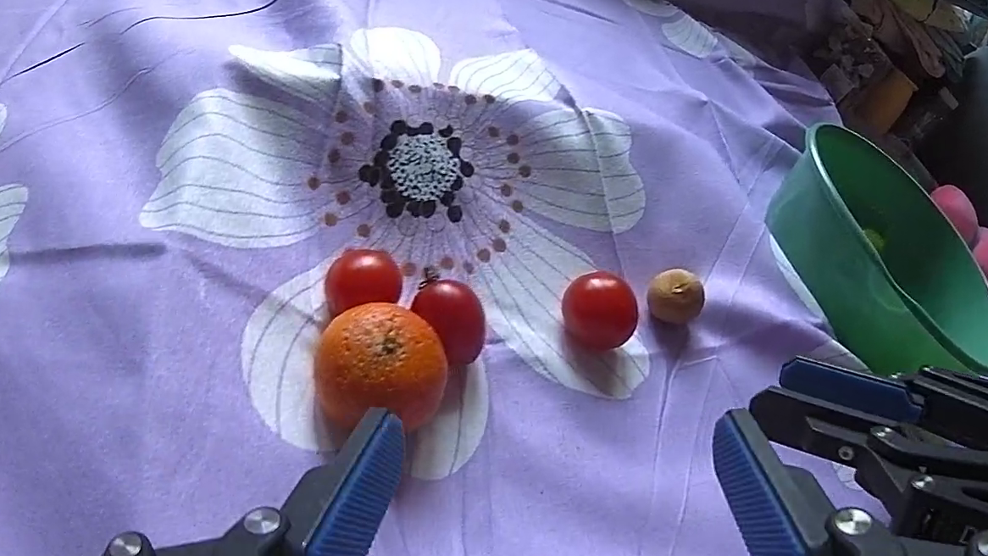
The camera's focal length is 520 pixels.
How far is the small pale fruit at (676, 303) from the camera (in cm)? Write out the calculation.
Physical span: about 2.5 cm
Edges: (676, 269), (676, 324)
Apparent span = 324 - 269 = 55 px
Depth = focal length * physical span / apparent span = 520 * 2.5 / 55 = 23.6 cm
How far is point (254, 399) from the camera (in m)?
0.13
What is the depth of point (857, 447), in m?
0.14
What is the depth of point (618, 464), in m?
0.19
